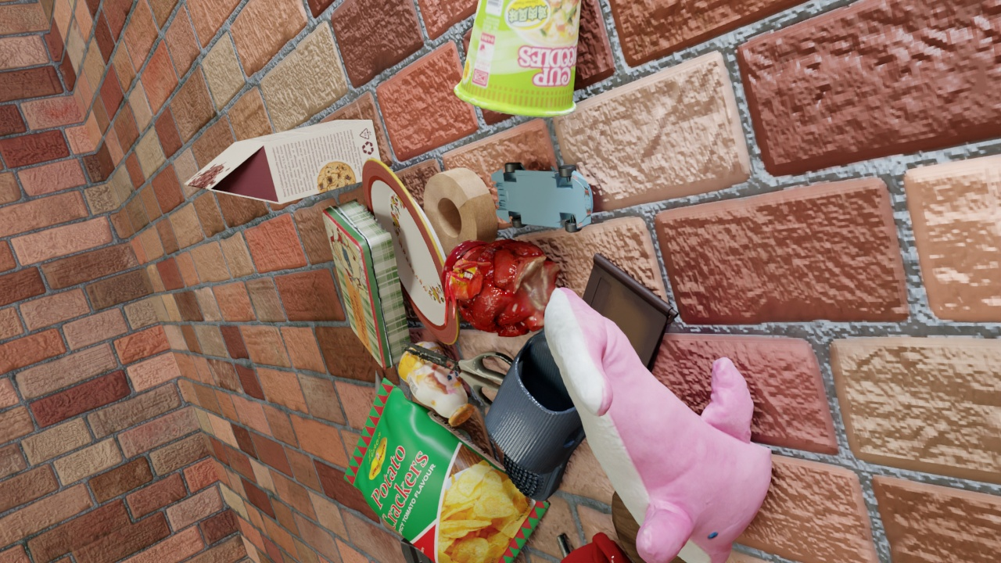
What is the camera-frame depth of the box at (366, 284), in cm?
92.0
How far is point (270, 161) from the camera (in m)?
0.816
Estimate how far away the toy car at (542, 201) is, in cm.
63.3
